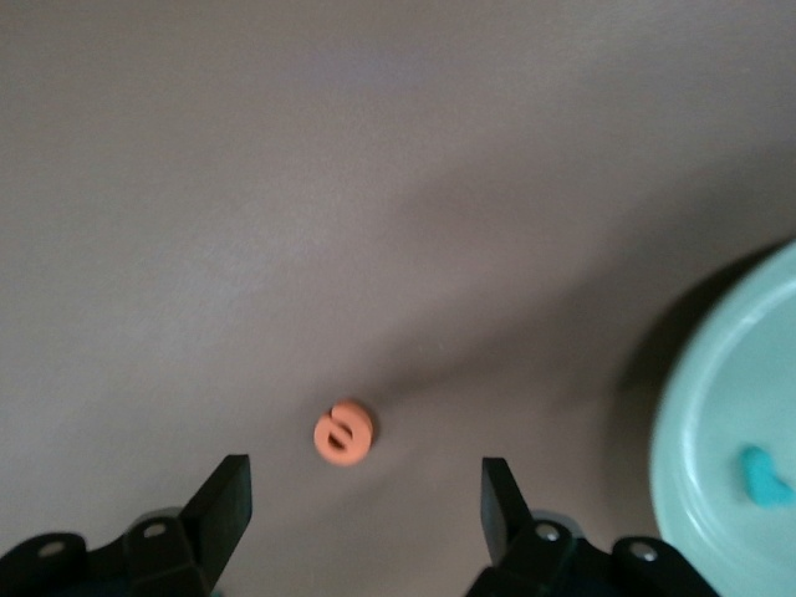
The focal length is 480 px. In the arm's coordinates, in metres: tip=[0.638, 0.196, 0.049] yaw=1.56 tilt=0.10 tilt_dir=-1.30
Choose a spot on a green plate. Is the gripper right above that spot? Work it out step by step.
Green plate: pixel (721, 422)
Going straight down, the gripper lands at: (387, 415)
Gap right in the picture ~ 0.143 m
Gap up in the picture ~ 0.002 m
Picture right, in the arm's axes = (cos(yaw), sin(yaw)) = (cos(1.56), sin(1.56)) = (0.011, 1.000)
Picture up, in the arm's axes = (-sin(yaw), cos(yaw)) = (-1.000, 0.011)
Move = gap right * picture right + gap up * picture up = 0.143 * (0.011, 1.000) + 0.002 * (-1.000, 0.011) = (0.000, 0.143) m
Goal = tip + move = (0.638, 0.196) + (0.000, 0.143) = (0.638, 0.339) m
Distance to move = sqrt(0.000**2 + 0.143**2) = 0.143 m
Lined up (within 0.02 m)? 0.143 >= 0.02, so no
